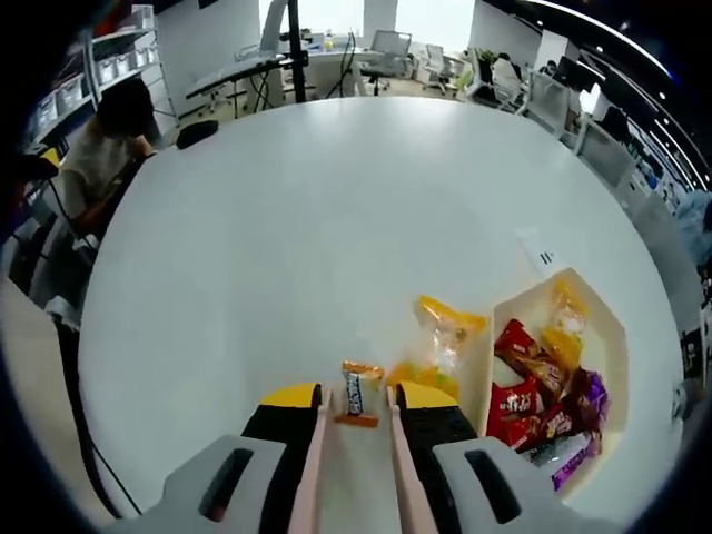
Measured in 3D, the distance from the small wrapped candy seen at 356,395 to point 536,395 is 5 inches.
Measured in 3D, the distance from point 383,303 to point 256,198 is 7 inches.
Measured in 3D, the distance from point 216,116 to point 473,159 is 144 inches.
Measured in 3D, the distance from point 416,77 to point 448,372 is 189 inches.
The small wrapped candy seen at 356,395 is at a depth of 5 inches.
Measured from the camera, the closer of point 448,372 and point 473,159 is point 448,372.
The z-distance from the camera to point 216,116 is 91 inches.
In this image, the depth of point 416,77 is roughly 121 inches.
